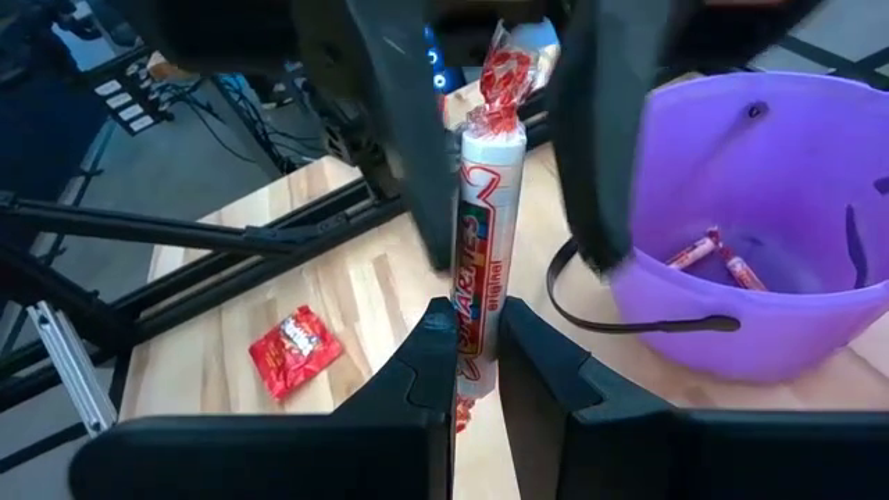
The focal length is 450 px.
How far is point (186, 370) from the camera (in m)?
0.470
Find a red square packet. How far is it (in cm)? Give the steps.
Location: (295, 352)
Edge pixels: (261, 377), (326, 327)
Size in pixels = √((326 - 261)² + (377 - 327)²) = 82 px
Actual size ≈ 7.5 cm
Depth = focal length × actual size / size in pixels = 450 × 7.5 / 82 = 41.2 cm
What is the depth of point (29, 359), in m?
0.534
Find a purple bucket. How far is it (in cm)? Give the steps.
Location: (764, 165)
Edge pixels: (750, 74), (750, 379)
Size in pixels = 379 - 74 = 305 px
Actual size ≈ 19.4 cm
Depth = focal length × actual size / size in pixels = 450 × 19.4 / 305 = 28.6 cm
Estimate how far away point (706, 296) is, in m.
0.211
